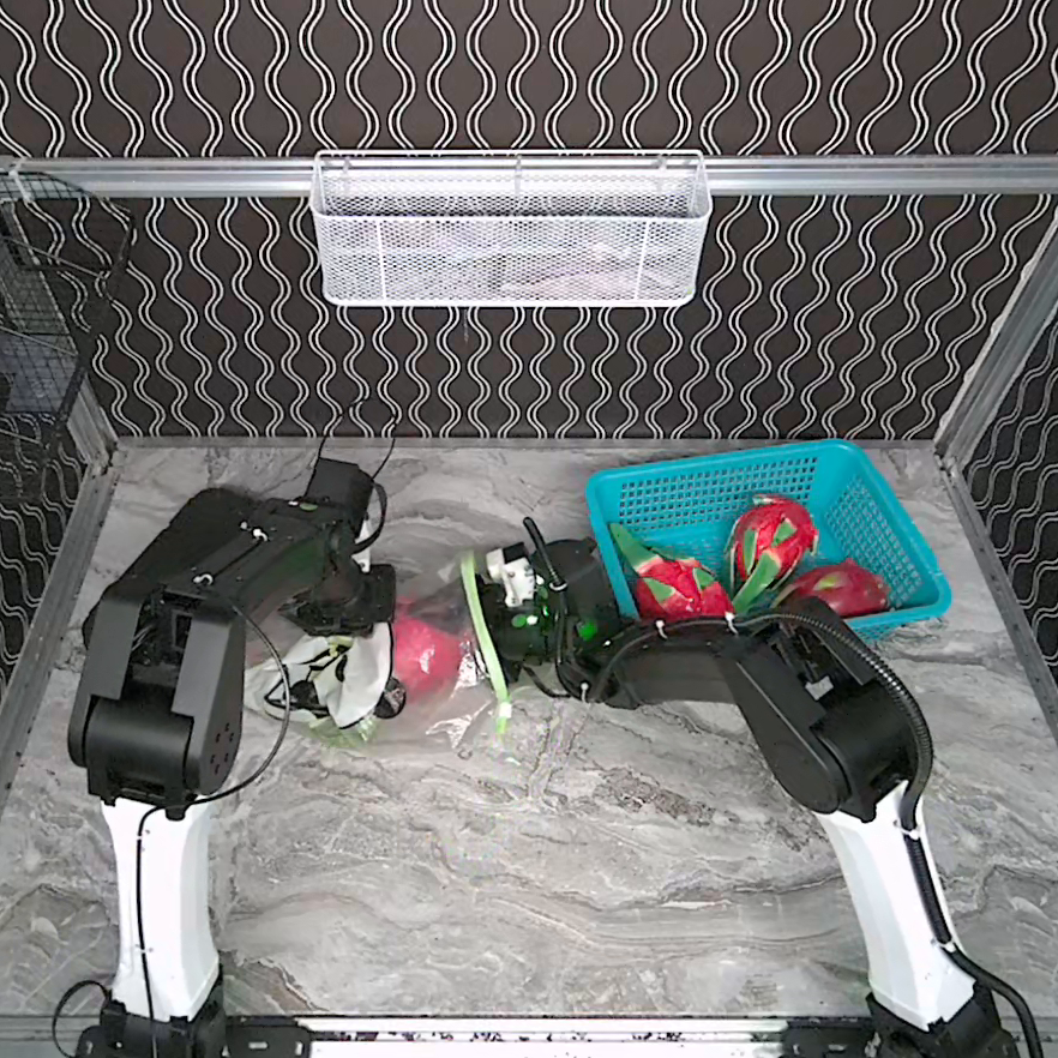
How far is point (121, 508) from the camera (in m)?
1.165
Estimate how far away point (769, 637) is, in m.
0.648
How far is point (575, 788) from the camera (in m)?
0.924
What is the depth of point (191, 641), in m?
0.562
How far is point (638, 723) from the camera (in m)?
0.970
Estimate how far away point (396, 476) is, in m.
1.201
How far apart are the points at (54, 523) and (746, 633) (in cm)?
92.6
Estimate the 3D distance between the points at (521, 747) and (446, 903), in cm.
17.7
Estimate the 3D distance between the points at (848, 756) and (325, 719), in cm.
52.0
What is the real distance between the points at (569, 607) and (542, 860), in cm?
25.6
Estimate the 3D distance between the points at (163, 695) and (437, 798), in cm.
41.2
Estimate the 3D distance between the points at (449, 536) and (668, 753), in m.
0.381
